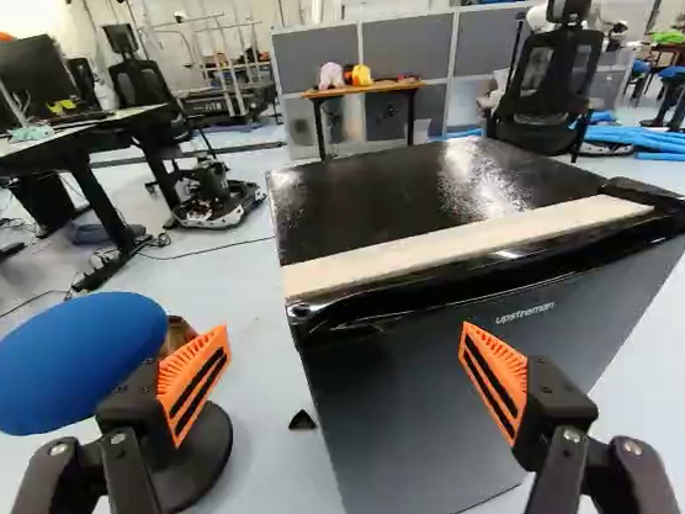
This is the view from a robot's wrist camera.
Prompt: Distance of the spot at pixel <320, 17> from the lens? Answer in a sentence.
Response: The spot at pixel <320, 17> lies at roughly 305 cm from the camera.

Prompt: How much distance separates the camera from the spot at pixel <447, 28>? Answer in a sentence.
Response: The spot at pixel <447, 28> lies at roughly 264 cm from the camera.

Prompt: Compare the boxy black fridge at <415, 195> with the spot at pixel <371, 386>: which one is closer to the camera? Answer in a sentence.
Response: From the camera's viewpoint, the closer of the boxy black fridge at <415, 195> and the spot at pixel <371, 386> is the spot at pixel <371, 386>.

